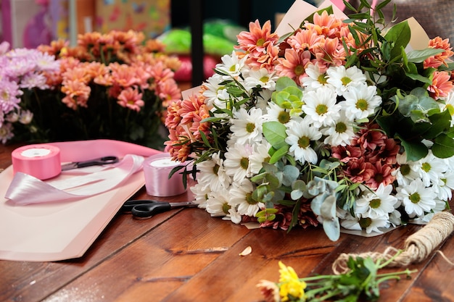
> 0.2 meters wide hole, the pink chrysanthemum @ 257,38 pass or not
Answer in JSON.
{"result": true}
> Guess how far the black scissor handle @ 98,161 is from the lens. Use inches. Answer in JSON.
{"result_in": 65.2}
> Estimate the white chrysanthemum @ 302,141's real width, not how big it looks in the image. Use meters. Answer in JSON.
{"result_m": 0.062}
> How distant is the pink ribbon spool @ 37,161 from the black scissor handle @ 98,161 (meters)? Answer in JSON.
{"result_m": 0.133}
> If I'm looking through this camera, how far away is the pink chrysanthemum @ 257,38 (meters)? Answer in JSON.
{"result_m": 1.386}
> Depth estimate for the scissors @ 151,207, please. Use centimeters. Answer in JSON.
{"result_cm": 143.5}
